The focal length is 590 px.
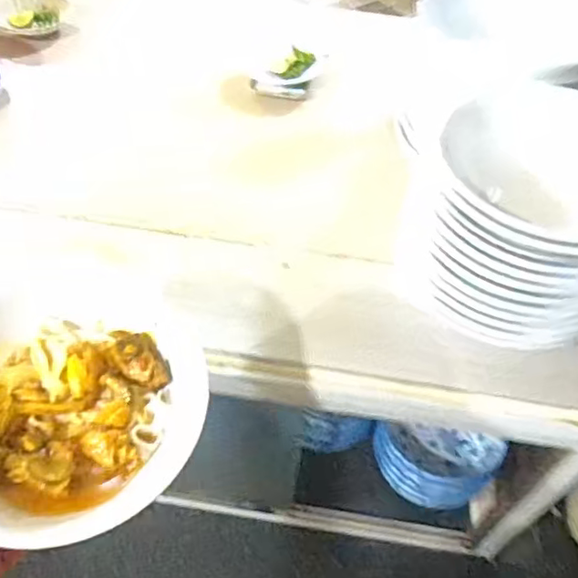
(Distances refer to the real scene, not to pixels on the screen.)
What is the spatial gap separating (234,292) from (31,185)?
310 millimetres

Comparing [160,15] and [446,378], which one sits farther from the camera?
[160,15]

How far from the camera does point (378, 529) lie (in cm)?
85.0

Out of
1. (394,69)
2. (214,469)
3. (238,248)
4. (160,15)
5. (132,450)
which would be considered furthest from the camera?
(160,15)

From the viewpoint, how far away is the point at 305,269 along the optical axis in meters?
0.65

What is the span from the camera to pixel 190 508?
86.0cm

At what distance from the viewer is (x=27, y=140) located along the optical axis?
0.78 m

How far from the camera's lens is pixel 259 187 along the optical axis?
28.47 inches

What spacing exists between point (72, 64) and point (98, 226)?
1.250ft

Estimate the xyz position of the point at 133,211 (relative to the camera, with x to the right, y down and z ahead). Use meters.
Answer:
(-0.187, -0.093, 0.707)

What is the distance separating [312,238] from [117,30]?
0.58 meters

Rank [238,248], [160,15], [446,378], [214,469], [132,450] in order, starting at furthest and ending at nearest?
[160,15], [214,469], [238,248], [446,378], [132,450]

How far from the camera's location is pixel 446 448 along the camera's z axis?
0.85 meters

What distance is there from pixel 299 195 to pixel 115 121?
327mm

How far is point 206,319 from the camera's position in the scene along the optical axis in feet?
1.96

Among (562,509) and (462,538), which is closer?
(562,509)

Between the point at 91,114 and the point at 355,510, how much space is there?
2.268 ft

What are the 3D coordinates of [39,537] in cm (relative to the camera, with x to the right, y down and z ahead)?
(-14.7, 14.7, 34.8)

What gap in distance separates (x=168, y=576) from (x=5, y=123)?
0.67 metres

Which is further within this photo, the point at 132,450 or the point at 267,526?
the point at 267,526

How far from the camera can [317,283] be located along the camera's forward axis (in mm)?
632

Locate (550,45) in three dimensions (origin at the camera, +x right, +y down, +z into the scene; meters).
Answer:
(0.285, -0.266, 0.642)

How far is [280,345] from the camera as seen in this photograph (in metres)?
0.58
